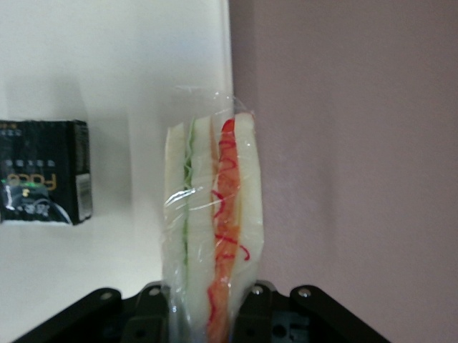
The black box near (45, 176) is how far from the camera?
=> 18.2 cm.
